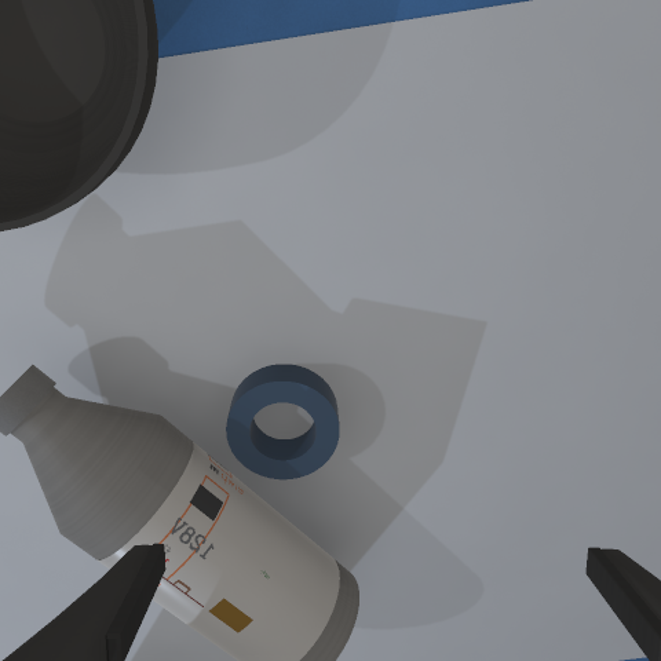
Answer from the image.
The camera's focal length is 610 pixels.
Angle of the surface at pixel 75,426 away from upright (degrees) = 32°
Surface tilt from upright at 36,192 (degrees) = 22°
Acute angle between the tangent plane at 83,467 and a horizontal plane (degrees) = 36°
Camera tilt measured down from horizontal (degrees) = 68°
